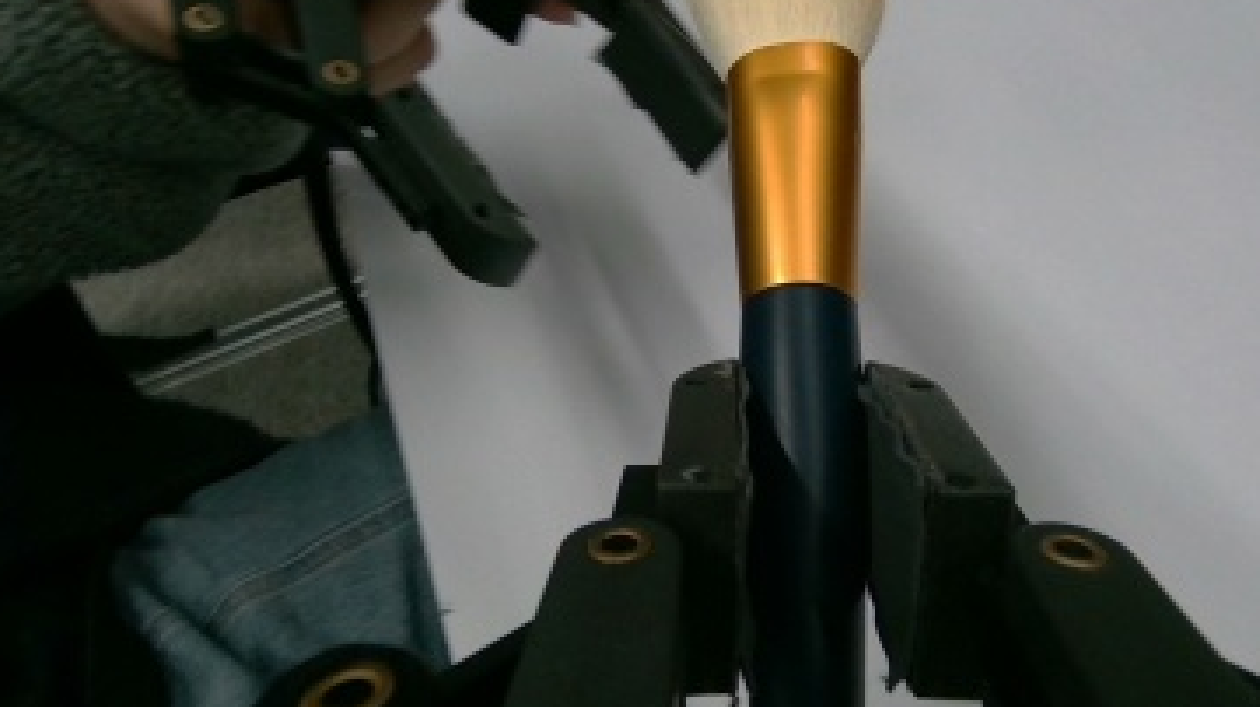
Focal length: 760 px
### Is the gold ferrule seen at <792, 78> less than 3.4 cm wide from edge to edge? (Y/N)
Y

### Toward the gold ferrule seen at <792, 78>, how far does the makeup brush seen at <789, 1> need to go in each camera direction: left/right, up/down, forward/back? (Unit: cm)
right by 0.0 cm, down by 1.0 cm and back by 0.1 cm

